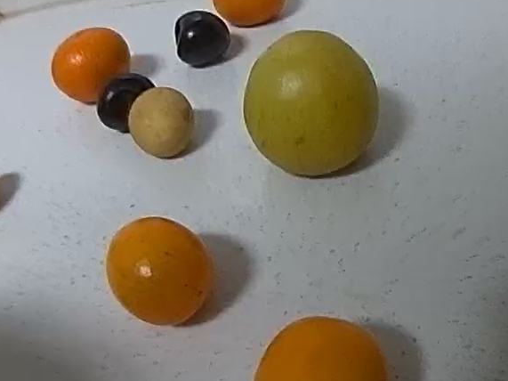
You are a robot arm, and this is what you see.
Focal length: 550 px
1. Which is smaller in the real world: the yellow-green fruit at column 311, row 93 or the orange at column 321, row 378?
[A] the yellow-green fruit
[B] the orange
B
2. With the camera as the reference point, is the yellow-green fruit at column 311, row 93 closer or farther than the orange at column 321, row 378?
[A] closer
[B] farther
B
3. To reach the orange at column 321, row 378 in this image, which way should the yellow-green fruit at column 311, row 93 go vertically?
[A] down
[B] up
A
